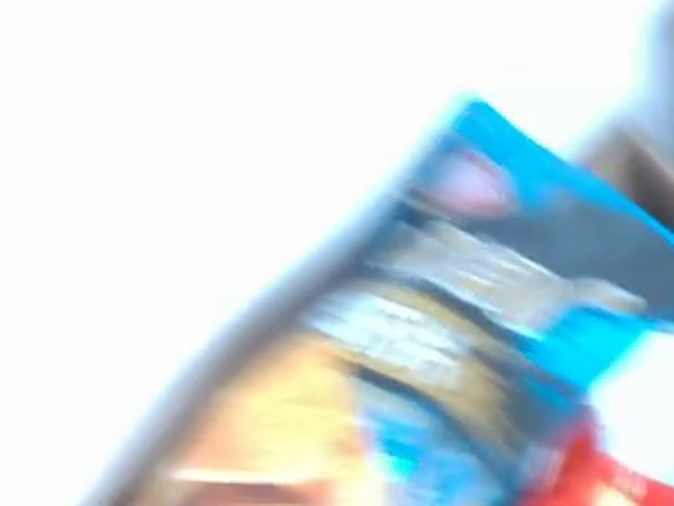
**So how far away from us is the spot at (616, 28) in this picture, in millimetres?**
476 mm, roughly.

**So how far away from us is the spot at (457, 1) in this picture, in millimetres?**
427 mm, roughly.

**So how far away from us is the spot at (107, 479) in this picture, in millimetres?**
482 mm, roughly.

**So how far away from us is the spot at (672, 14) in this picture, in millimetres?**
485 mm, roughly.

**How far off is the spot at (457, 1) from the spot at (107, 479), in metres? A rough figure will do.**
That's roughly 0.21 m.

